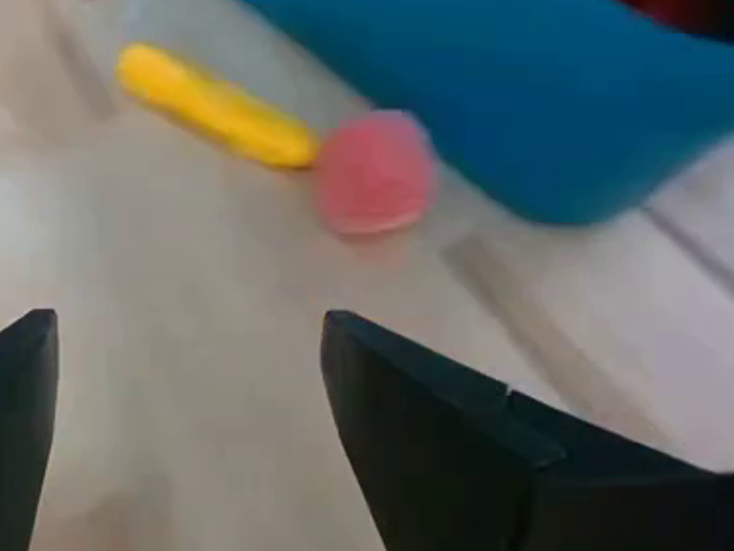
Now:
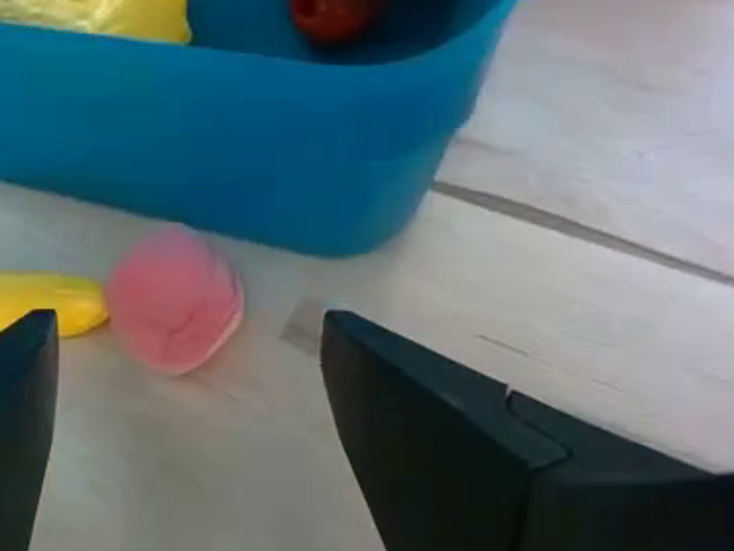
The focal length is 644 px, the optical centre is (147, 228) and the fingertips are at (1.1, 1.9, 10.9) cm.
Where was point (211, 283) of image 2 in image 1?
[419, 174]
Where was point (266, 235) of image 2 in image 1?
[469, 164]
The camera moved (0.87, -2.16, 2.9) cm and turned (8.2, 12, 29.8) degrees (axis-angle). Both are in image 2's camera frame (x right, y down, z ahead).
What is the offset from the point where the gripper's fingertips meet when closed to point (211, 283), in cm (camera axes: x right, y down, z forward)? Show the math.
Match in image 1: (419, 174)
Lens distortion: small
Corrected for the turn = (419, 174) rotated by (-8.2, -12, -29.8) degrees = (239, 177)
Parallax in y = 177 - 283 = -106 px
Pixels from centre = 177 - 228 = -51 px
Depth = (focal length * move down - pixels from centre * move ahead) / parallax = (644 * (-2.16) - (-51) * 2.9) / (-106) = (-1391.04 - (-147.9)) / (-106) = -1243.14 / (-106) = 11.7 cm
Right of the camera = (x - centre x) * depth / focal length = (211 - 147) * 11.7 / 644 = 1.2 cm
Down from the camera = (y - centre y) * depth / focal length = (283 - 228) * 11.7 / 644 = 1.0 cm
From the fingertips = (right, down, depth) - fingertips = (1.2, 1.0, 11.7) - (1.1, 1.9, 10.9) = (0.1, -0.9, 0.8) cm
Is that point where the fingertips would close? maybe
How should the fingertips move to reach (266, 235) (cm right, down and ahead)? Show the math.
Match in image 1: (469, 164)
Lens distortion: small
Corrected for the turn = (469, 164) rotated by (-8.2, -12, -29.8) degrees = (272, 148)
Parallax in y = 148 - 235 = -87 px
Pixels from centre = 148 - 228 = -80 px
Depth = (focal length * move down - pixels from centre * move ahead) / parallax = (644 * (-2.16) - (-80) * 2.9) / (-87) = (-1391.04 - (-232)) / (-87) = -1159.04 / (-87) = 13.3 cm
Right of the camera = (x - centre x) * depth / focal length = (266 - 147) * 13.3 / 644 = 2.5 cm
Down from the camera = (y - centre y) * depth / focal length = (235 - 228) * 13.3 / 644 = 0.1 cm
From the fingertips = (right, down, depth) - fingertips = (2.5, 0.1, 13.3) - (1.1, 1.9, 10.9) = (1.4, -1.8, 2.4) cm
Is that point where the fingertips would close? no
